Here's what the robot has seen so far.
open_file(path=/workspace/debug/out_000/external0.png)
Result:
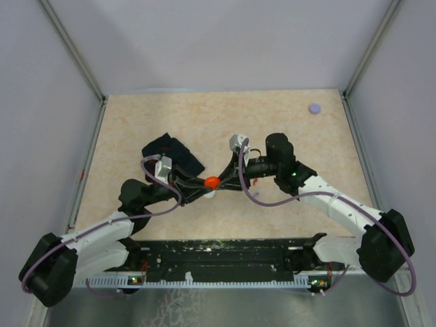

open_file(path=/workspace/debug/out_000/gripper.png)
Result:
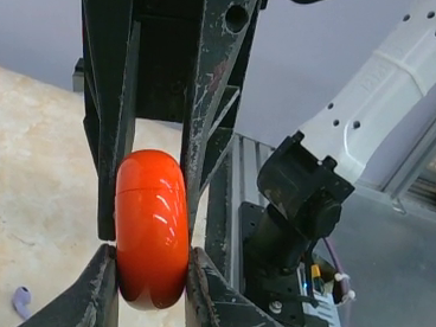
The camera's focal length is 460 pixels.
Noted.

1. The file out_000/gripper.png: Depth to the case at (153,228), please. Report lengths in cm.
12.0cm.
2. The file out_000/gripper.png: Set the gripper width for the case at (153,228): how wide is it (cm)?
2.0cm.
